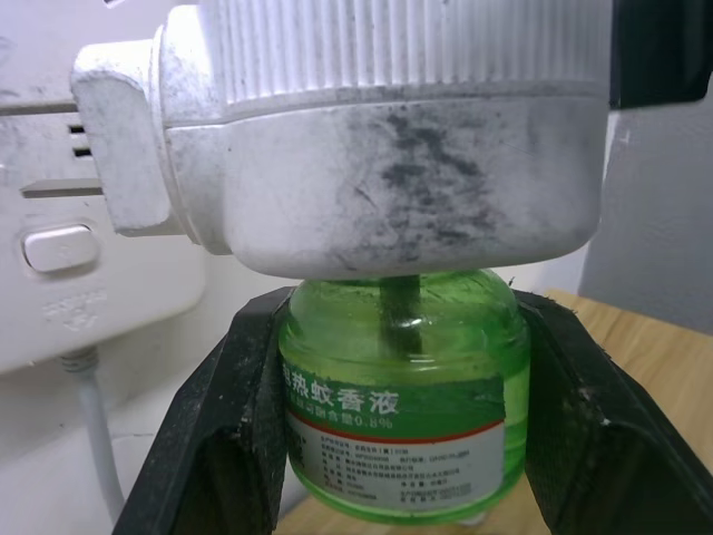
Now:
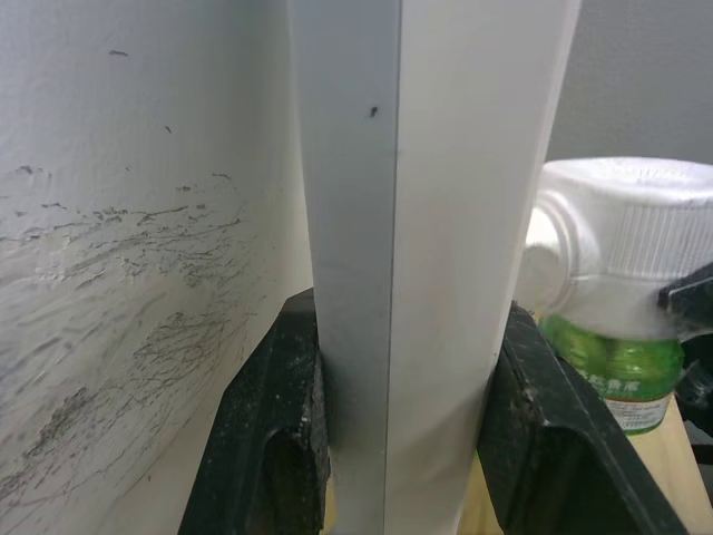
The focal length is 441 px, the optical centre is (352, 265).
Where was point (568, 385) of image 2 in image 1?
on the gripper
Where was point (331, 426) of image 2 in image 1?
on the gripper
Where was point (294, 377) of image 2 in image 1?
on the gripper
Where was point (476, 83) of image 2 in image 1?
out of view
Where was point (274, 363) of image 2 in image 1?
on the gripper
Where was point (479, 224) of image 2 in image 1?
out of view
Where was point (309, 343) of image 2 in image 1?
on the gripper
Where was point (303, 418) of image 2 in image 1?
on the gripper
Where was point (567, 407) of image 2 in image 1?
on the gripper
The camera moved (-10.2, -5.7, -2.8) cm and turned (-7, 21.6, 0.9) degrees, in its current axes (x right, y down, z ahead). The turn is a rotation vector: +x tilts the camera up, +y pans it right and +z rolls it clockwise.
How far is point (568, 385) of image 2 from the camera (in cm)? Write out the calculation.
Match in image 1: it moves with the camera, so can't triangulate
Depth by eye ≈ 6.1 cm
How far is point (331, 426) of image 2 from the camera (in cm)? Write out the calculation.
Match in image 1: it moves with the camera, so can't triangulate
Depth by eye ≈ 7.8 cm
